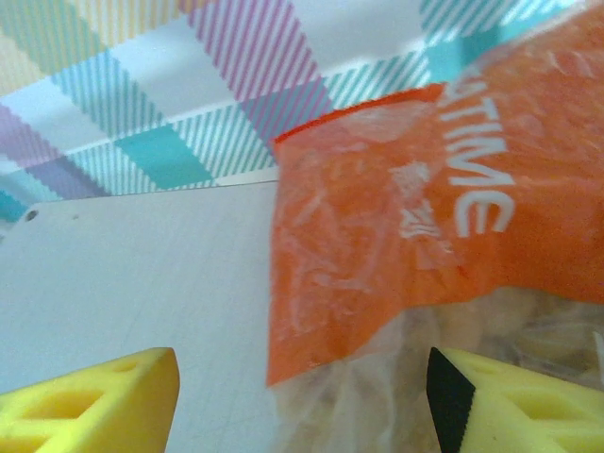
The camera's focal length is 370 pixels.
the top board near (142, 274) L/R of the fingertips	left
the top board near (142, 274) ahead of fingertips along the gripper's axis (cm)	14.4
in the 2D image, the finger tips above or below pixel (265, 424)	above
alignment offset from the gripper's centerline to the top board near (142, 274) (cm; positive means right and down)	[-10.8, 6.7]
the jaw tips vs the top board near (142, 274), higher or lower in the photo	lower
